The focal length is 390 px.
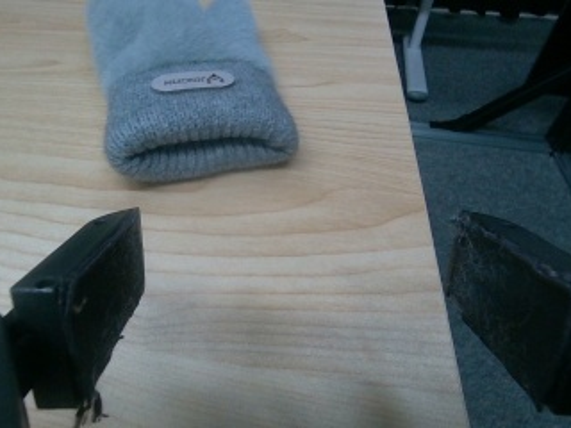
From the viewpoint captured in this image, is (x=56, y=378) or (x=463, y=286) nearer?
(x=56, y=378)

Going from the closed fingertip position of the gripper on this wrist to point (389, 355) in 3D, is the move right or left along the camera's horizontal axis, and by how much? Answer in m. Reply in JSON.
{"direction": "right", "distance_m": 0.033}

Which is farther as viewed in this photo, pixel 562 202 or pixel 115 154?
pixel 562 202

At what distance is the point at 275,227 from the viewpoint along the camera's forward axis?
0.525 feet

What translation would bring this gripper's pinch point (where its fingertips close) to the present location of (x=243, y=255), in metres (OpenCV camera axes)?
(-0.017, 0.010, 0.036)

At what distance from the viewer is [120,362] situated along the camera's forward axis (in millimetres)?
118

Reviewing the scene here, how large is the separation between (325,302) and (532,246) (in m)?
0.073

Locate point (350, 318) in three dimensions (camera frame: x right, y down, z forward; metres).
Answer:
(0.022, 0.036, 0.134)

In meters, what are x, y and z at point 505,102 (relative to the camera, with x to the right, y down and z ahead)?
(0.679, -0.346, 1.249)

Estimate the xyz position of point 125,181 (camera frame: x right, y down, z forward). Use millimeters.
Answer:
(-74, -15, 174)

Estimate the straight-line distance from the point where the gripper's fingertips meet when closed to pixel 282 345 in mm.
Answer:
38

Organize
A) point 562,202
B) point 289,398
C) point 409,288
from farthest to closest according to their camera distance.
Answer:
point 562,202 → point 409,288 → point 289,398

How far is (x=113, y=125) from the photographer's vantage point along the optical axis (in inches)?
6.09

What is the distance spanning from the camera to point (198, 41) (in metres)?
0.203

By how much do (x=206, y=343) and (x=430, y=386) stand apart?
7.0 cm

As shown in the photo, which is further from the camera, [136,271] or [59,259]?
[136,271]

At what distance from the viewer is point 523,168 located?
1252mm

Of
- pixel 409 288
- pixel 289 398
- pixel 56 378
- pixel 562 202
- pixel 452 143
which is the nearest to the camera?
pixel 56 378

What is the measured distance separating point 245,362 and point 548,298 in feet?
0.275

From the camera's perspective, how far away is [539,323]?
0.234 ft

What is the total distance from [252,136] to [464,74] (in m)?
1.638

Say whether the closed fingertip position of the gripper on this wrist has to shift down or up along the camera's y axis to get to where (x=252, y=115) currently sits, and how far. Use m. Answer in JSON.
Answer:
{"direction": "up", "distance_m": 0.048}

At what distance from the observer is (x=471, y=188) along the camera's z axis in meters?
1.175

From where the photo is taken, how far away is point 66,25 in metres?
0.292

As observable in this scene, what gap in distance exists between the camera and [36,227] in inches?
5.99
